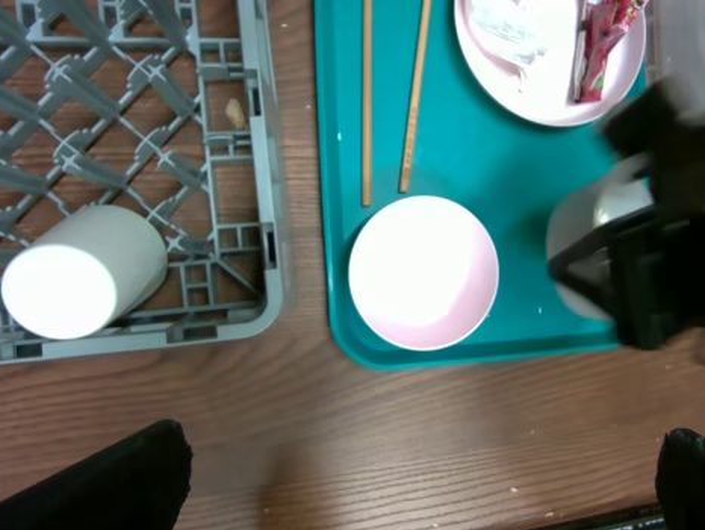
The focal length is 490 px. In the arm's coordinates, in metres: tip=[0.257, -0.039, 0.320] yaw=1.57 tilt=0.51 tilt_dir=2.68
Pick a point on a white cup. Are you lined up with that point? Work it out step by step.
White cup: at (93, 267)
Spot straight below the gripper: (331, 312)
Offset right in the picture ≈ -0.136 m
Offset up in the picture ≈ 0.035 m
Picture right, in the arm's axes = (cos(yaw), sin(yaw)) = (cos(1.57), sin(1.57)) = (0.001, 1.000)
Picture up, in the arm's axes = (-sin(yaw), cos(yaw)) = (-1.000, 0.001)
Move = offset right × picture right + offset up × picture up = -0.136 × (0.001, 1.000) + 0.035 × (-1.000, 0.001) = (-0.035, -0.136) m
Goal = tip + move = (0.257, -0.039) + (-0.035, -0.136) = (0.222, -0.175) m
Distance to move = √((-0.035)² + (-0.136)²) = 0.140 m
Lined up (within 0.02 m)? 0.140 ≥ 0.02, so no
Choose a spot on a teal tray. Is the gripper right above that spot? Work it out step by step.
Teal tray: at (500, 164)
Spot straight below the gripper: (331, 312)
Offset right in the picture ≈ 0.149 m
Offset up in the picture ≈ 0.131 m
Picture right, in the arm's axes = (cos(yaw), sin(yaw)) = (cos(1.57), sin(1.57)) = (0.001, 1.000)
Picture up, in the arm's axes = (-sin(yaw), cos(yaw)) = (-1.000, 0.001)
Move = offset right × picture right + offset up × picture up = 0.149 × (0.001, 1.000) + 0.131 × (-1.000, 0.001) = (-0.131, 0.149) m
Goal = tip + move = (0.257, -0.039) + (-0.131, 0.149) = (0.126, 0.110) m
Distance to move = √((-0.131)² + 0.149²) = 0.198 m
Lined up (within 0.02 m)? 0.198 ≥ 0.02, so no
